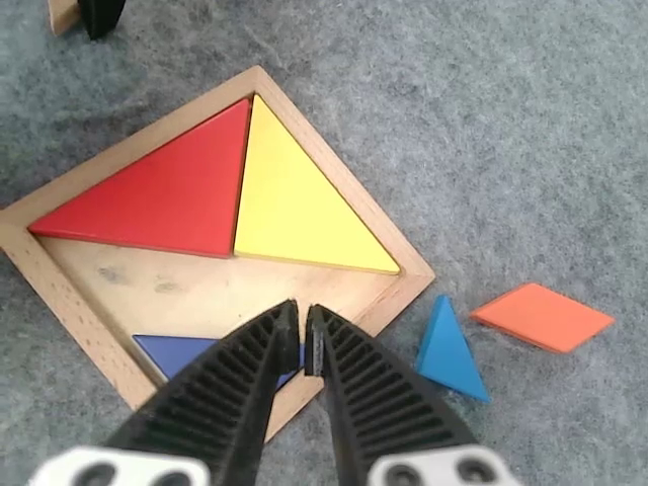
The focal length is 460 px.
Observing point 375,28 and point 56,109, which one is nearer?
point 56,109

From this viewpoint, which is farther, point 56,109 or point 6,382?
point 56,109

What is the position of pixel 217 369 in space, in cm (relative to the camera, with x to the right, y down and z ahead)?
(-2.6, 2.8, 10.0)

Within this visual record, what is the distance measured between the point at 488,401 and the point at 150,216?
0.502 ft

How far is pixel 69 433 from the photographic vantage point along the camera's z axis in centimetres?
15.3

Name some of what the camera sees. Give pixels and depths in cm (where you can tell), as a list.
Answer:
- yellow triangle [295,201]: 18.6 cm
- red triangle [172,197]: 17.2 cm
- dark blue triangle [183,354]

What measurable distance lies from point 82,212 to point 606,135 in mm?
265

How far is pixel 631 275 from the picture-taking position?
0.236 metres

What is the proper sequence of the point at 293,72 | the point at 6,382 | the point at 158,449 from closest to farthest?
1. the point at 158,449
2. the point at 6,382
3. the point at 293,72

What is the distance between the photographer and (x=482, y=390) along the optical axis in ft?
0.620

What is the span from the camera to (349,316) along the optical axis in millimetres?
187

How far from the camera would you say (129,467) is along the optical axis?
0.234 ft

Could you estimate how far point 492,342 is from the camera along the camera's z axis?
0.203 metres

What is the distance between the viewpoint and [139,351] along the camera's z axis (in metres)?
0.161

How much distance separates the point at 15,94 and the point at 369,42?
155 millimetres

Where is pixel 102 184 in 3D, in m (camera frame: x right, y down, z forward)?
(-0.084, -0.021, 0.167)

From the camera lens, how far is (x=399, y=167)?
0.215m

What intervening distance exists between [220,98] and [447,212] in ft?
0.371
